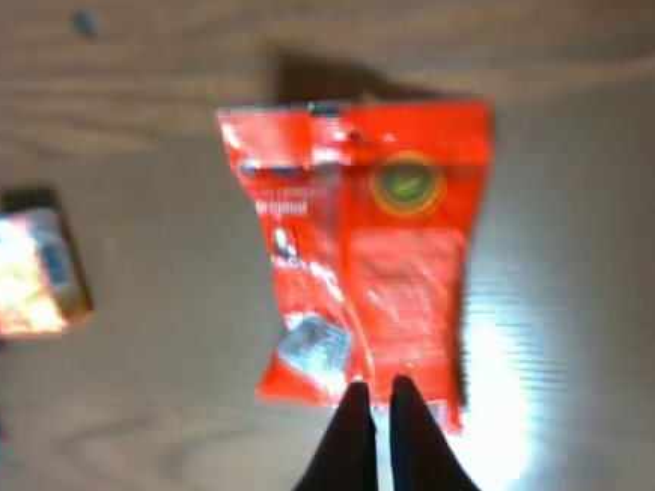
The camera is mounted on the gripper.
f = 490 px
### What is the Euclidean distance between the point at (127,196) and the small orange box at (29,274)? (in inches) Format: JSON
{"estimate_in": 3.0}

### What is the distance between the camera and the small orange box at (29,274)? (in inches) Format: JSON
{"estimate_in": 12.0}

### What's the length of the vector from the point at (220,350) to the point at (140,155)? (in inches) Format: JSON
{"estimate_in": 4.8}

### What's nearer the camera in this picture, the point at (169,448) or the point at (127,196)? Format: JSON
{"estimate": "point at (127,196)"}

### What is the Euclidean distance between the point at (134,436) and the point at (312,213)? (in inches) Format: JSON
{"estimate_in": 9.8}

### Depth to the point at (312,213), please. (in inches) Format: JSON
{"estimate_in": 8.1}

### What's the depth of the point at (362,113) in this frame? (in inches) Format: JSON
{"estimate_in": 8.1}

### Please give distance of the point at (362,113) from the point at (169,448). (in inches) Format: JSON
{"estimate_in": 10.8}

